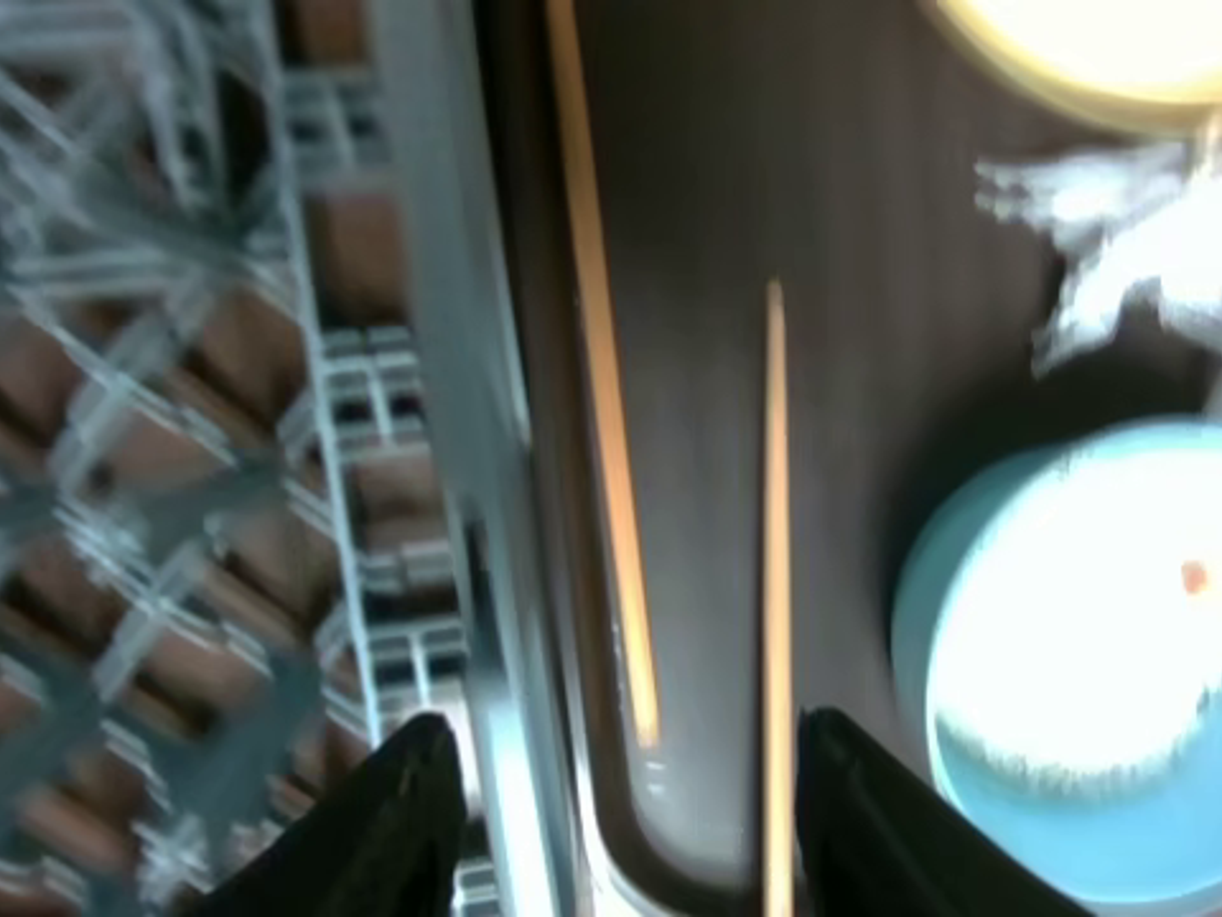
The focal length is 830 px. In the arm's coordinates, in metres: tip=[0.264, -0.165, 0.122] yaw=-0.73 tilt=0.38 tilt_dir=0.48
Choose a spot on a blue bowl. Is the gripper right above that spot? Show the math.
Blue bowl: pixel (1167, 849)
Where the gripper would land: (545, 538)
Gap right in the image: about 0.170 m
Gap up in the image: about -0.084 m
Image right, in the arm's axes = (cos(yaw), sin(yaw)) = (cos(-0.73), sin(-0.73)) = (0.745, -0.667)
Image up, in the arm's axes = (-sin(yaw), cos(yaw)) = (0.667, 0.745)
Move = gap right * image right + gap up * image up = 0.170 * (0.745, -0.667) + (-0.084) * (0.667, 0.745) = (0.071, -0.176) m
New position = tip + move = (0.264, -0.165) + (0.071, -0.176) = (0.335, -0.341) m
Length of the move = sqrt(0.071^2 + (-0.176)^2) = 0.190 m
Lined up (within 0.02 m)? 0.190 >= 0.02, so no
